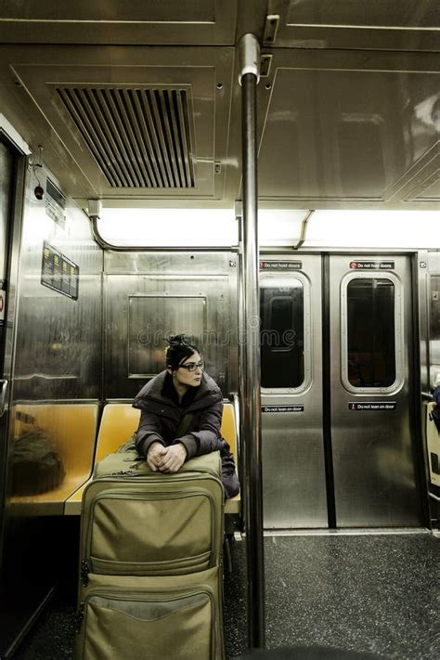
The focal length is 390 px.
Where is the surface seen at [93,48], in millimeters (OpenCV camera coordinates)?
(-491, -1090, 1503)

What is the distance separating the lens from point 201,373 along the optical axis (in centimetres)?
238

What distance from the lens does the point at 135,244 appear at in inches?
132

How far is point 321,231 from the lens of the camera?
3.41m

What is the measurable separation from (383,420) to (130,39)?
3425 millimetres

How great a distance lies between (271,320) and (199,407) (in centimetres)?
154

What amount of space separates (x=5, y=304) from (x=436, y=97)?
231 cm

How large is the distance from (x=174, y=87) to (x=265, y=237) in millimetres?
1852

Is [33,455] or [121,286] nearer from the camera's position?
[33,455]

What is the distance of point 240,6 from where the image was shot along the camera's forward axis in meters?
1.29

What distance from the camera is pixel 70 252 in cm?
270

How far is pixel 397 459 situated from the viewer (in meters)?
3.57

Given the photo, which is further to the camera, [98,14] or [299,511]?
[299,511]

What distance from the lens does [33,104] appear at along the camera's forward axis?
183 cm

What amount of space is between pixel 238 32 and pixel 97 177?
1431 mm

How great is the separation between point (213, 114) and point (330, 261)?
2.10m

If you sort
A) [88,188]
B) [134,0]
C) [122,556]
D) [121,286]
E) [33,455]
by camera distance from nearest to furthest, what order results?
[134,0] → [122,556] → [33,455] → [88,188] → [121,286]

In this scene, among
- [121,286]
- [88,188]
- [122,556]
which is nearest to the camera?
[122,556]

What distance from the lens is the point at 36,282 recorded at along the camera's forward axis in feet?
7.16

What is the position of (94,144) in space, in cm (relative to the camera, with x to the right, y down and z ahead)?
(-69, -103, 214)

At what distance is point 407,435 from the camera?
359cm

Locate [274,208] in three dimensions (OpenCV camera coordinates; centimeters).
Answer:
(43, -95, 304)

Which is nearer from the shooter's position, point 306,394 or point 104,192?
point 104,192
